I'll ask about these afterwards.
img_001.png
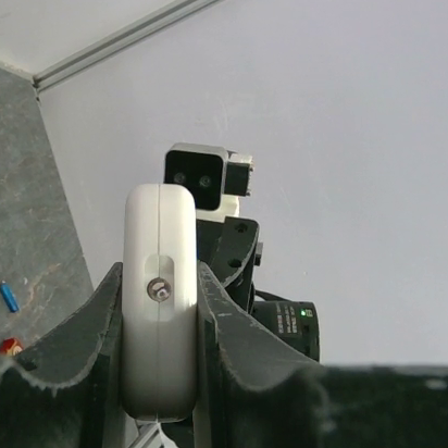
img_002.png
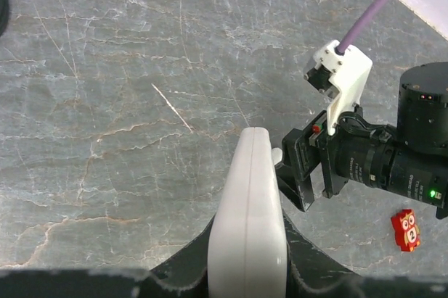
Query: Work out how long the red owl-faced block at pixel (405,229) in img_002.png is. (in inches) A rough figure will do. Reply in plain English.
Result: I'd say 3 in.
